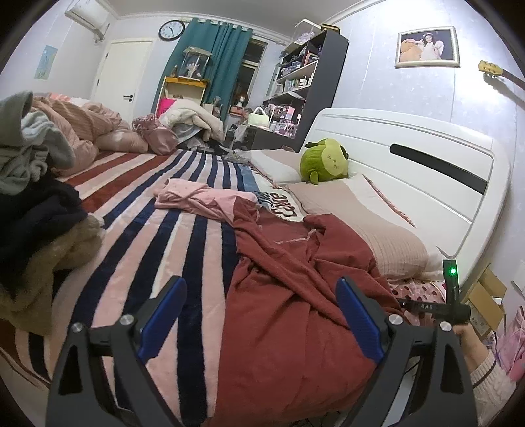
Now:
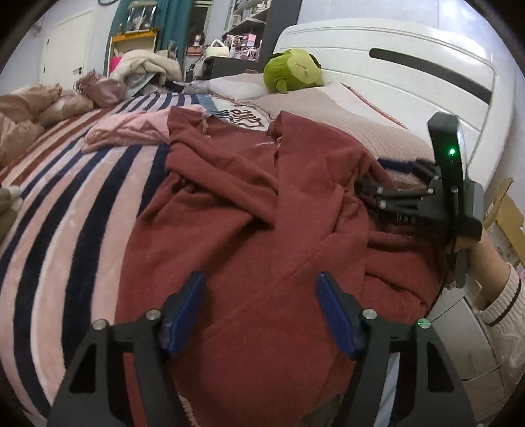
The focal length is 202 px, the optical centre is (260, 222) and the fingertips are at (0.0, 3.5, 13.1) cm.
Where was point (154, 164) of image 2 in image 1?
[223, 241]
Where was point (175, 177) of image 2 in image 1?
[248, 261]
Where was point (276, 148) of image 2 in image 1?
[307, 243]
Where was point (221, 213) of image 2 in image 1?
[276, 288]
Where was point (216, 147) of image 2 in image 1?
[270, 242]
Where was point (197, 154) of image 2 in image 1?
[259, 245]
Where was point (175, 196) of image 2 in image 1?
[250, 274]
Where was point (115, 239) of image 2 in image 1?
[210, 292]
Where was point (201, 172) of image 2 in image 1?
[265, 261]
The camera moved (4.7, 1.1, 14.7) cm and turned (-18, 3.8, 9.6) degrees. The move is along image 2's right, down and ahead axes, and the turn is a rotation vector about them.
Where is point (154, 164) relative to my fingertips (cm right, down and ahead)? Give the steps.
Same point in image 1: (223, 241)
Lens distortion: too large to triangulate
Depth by eye ~ 25.5 cm
Right of the camera ~ -15.5 cm
Down from the camera ~ -8.3 cm
From the fingertips = (right, down, depth) - fingertips = (-15.5, -8.3, 25.5) - (0.0, 3.5, 13.1) = (-15.5, -11.8, 12.4) cm
If I closed now, would that point be between the fingertips? no
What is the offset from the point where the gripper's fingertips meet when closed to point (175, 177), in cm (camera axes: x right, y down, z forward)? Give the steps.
Same point in image 1: (248, 261)
Lens distortion: too large to triangulate
Depth by eye ~ 19.2 cm
Right of the camera ~ -8.9 cm
Down from the camera ~ -4.6 cm
From the fingertips = (right, down, depth) - fingertips = (-8.9, -4.6, 19.2) - (0.0, 3.5, 13.1) = (-8.9, -8.1, 6.1) cm
If I closed now, would that point be between the fingertips? no
